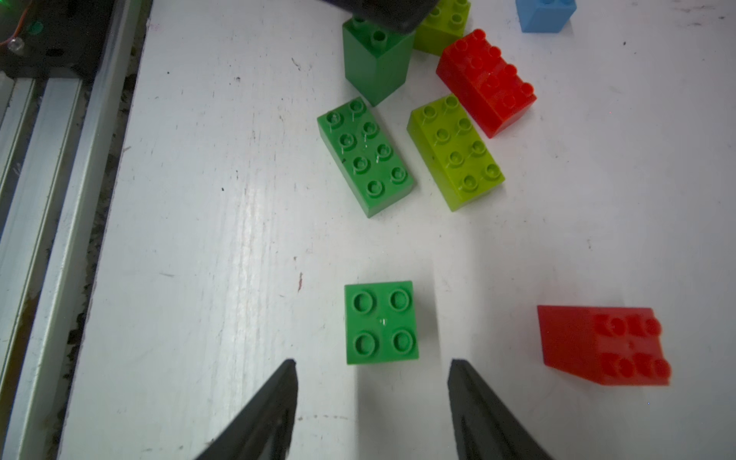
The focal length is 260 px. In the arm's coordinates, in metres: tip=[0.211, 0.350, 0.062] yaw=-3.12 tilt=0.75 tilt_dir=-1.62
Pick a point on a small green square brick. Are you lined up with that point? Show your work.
Small green square brick: pixel (381, 322)
Where the gripper would land if it went straight down: (370, 366)
Offset right in the picture ≈ 0.005 m
Offset up in the picture ≈ 0.017 m
Picture right, in the arm's axes = (cos(yaw), sin(yaw)) = (cos(-3.12), sin(-3.12)) = (-1.000, -0.022)
Picture up, in the arm's axes = (-sin(yaw), cos(yaw)) = (0.022, -1.000)
Move = offset right × picture right + offset up × picture up = 0.005 × (-1.000, -0.022) + 0.017 × (0.022, -1.000) = (-0.005, -0.017) m
Target = tip + move = (0.211, 0.350) + (-0.005, -0.017) = (0.206, 0.333) m
Distance to move = √((-0.005)² + (-0.017)²) = 0.018 m
Lined up (within 0.02 m)? 0.018 < 0.02, so yes
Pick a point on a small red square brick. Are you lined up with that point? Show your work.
Small red square brick: pixel (603, 344)
Where the gripper would land if it went straight down: (370, 366)
Offset right in the picture ≈ 0.110 m
Offset up in the picture ≈ 0.008 m
Picture right, in the arm's axes = (cos(yaw), sin(yaw)) = (cos(-3.12), sin(-3.12)) = (-1.000, -0.022)
Picture up, in the arm's axes = (-sin(yaw), cos(yaw)) = (0.022, -1.000)
Move = offset right × picture right + offset up × picture up = 0.110 × (-1.000, -0.022) + 0.008 × (0.022, -1.000) = (-0.110, -0.010) m
Target = tip + move = (0.211, 0.350) + (-0.110, -0.010) = (0.101, 0.340) m
Distance to move = √((-0.110)² + (-0.010)²) = 0.110 m
Lined up (within 0.02 m)? 0.110 ≥ 0.02, so no
